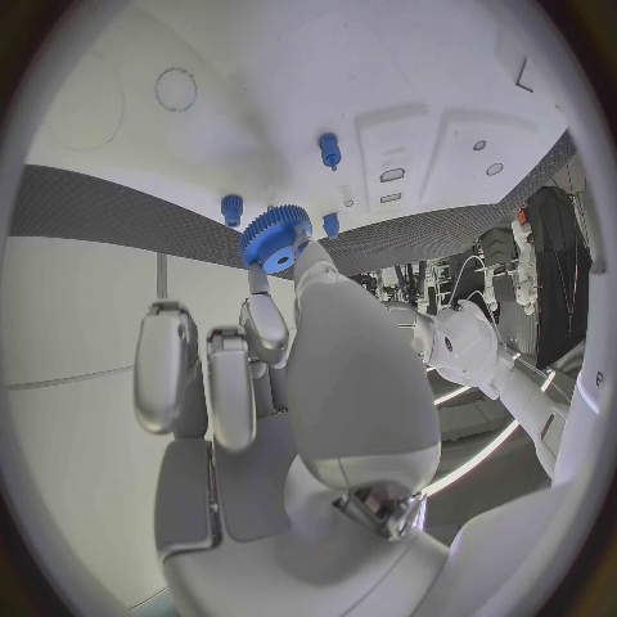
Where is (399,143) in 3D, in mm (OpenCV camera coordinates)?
(75, -102, 97)

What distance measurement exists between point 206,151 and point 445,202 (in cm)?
27.2

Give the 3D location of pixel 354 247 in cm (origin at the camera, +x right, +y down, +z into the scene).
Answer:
(11.0, -10.4, 34.9)

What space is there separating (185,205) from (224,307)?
105.5cm

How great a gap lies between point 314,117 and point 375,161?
2.44 inches

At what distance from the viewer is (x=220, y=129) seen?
8.0 cm

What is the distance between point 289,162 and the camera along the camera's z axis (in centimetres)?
12.3

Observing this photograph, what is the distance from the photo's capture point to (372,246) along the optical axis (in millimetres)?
348

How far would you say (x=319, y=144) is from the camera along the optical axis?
0.108 metres

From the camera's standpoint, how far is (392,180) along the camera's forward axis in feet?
0.454

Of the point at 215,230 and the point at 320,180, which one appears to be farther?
the point at 215,230

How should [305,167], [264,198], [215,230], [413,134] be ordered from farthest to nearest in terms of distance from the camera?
[215,230] → [264,198] → [305,167] → [413,134]

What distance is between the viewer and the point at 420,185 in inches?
5.64

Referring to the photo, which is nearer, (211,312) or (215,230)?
(215,230)

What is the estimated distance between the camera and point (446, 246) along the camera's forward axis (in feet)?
1.183

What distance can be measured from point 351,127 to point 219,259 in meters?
0.286

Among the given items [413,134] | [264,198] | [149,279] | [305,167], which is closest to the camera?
[413,134]

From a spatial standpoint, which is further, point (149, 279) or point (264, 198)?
point (149, 279)

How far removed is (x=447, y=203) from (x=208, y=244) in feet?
1.152

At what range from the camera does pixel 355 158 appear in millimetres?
122

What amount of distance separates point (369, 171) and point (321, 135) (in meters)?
0.054

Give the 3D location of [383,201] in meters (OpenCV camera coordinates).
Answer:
(0.094, -0.100, 0.173)

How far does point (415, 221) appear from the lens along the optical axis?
24.2 centimetres
